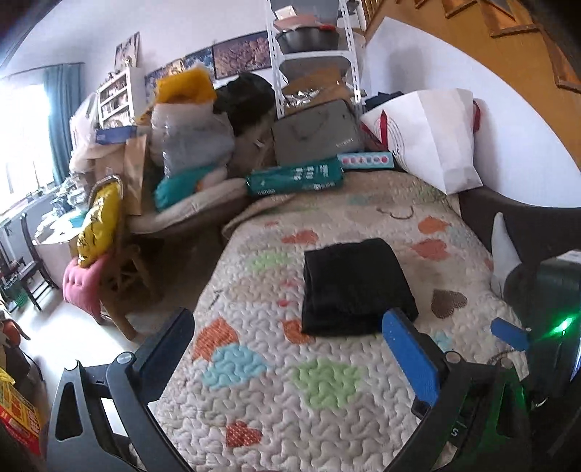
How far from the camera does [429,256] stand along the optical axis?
42.7 centimetres

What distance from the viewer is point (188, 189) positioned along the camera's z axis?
761 mm

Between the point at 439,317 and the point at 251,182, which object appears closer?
the point at 439,317

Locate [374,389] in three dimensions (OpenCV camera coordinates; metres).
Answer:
(0.112, 0.188, 0.228)

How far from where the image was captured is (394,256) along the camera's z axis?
1.232ft

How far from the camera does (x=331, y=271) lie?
1.233 feet

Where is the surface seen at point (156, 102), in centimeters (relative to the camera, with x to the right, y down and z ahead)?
(-56.6, -60.6, 69.3)

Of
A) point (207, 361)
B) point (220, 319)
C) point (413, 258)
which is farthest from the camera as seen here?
point (413, 258)

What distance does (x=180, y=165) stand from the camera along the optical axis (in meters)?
0.745

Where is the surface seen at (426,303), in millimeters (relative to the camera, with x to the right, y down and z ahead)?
(247, 107, 334)

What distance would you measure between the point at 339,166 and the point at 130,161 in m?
0.850

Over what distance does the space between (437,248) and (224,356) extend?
498 mm

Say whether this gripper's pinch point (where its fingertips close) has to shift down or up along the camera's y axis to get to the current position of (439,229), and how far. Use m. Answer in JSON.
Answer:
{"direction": "up", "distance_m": 0.072}

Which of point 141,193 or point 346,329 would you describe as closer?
point 346,329

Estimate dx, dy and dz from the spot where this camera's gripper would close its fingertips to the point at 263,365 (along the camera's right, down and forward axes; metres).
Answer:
(-0.036, 0.141, 0.155)

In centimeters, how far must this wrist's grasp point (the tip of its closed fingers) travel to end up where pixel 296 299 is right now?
27.3

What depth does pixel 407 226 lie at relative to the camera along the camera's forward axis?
53.6 cm

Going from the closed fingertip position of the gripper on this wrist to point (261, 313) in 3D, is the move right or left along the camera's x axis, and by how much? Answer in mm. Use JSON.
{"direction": "left", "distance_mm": 46}

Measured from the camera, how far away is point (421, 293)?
35.8 cm

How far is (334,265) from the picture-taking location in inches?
15.19

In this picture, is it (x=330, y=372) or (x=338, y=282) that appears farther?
(x=338, y=282)

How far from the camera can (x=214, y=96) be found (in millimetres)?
939

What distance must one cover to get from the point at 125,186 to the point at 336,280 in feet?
3.010

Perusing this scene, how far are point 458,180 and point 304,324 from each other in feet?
1.987

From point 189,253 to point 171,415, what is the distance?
1166 mm

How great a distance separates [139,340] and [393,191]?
1.143 m

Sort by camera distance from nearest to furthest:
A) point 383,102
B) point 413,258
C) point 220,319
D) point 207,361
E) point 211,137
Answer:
1. point 207,361
2. point 220,319
3. point 413,258
4. point 383,102
5. point 211,137
